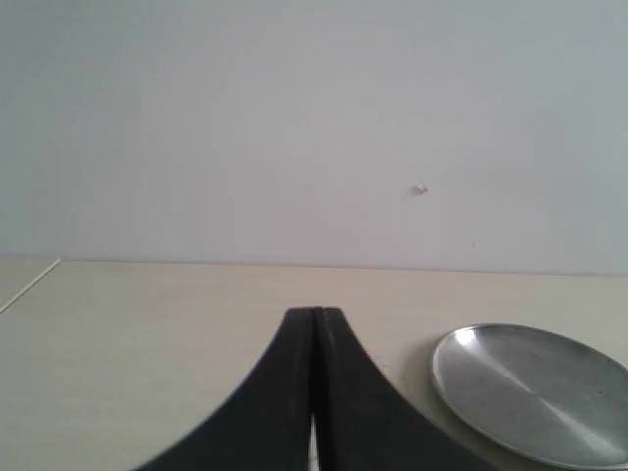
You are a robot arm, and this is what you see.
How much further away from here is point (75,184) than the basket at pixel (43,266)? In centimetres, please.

Not in view.

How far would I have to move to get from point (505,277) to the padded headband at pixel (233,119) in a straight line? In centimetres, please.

Not in the image.

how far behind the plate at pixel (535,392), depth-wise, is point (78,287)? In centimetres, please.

Roughly 17.9 cm.

